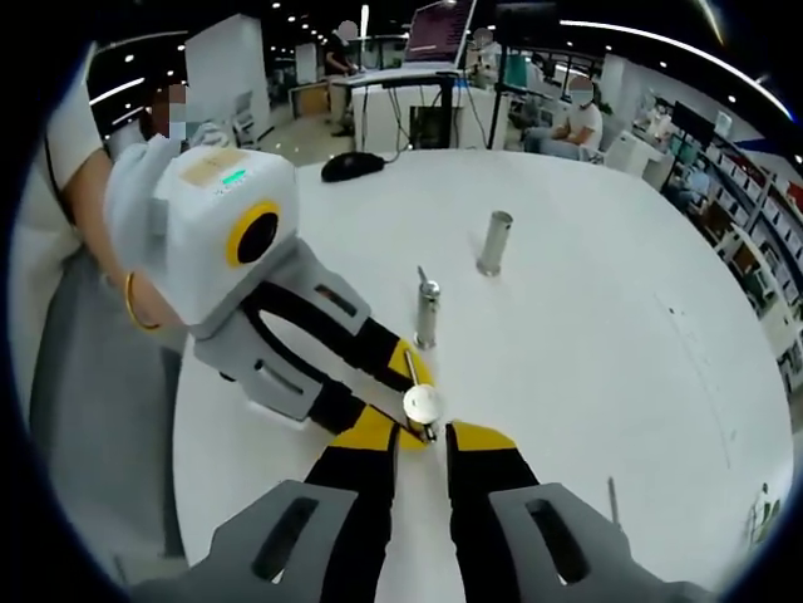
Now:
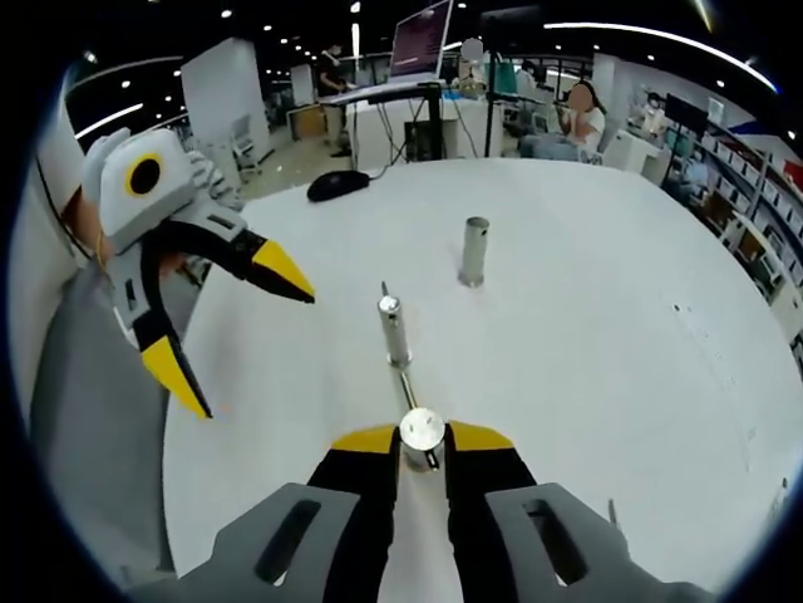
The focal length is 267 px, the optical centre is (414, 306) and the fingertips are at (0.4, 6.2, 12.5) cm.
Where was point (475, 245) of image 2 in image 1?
[497, 237]
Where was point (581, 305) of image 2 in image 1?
[587, 302]
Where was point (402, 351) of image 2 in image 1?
[429, 333]
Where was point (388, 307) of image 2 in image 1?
[429, 291]
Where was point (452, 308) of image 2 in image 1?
[471, 295]
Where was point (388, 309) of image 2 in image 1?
[429, 294]
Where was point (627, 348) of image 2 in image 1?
[627, 345]
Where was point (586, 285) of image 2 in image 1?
[592, 284]
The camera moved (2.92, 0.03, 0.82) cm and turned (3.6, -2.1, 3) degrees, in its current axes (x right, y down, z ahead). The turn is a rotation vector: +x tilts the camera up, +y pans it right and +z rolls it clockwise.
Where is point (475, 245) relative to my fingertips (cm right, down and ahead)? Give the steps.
In image 1: (497, 237)
Lens distortion: too large to triangulate
Depth by eye ~ 21.7 cm
Right of the camera ~ 5.1 cm
Down from the camera ~ -5.2 cm
Offset = (right, down, depth) - fingertips = (5.1, -5.2, 21.7) - (0.4, 6.2, 12.5) = (4.7, -11.4, 9.2) cm
Between the fingers? no
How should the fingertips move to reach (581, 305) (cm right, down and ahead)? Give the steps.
In image 1: (587, 302)
Lens distortion: too large to triangulate
Depth by eye ~ 22.7 cm
Right of the camera ~ 16.6 cm
Down from the camera ~ -0.1 cm
Offset = (right, down, depth) - fingertips = (16.6, -0.1, 22.7) - (0.4, 6.2, 12.5) = (16.2, -6.3, 10.2) cm
Between the fingers? no
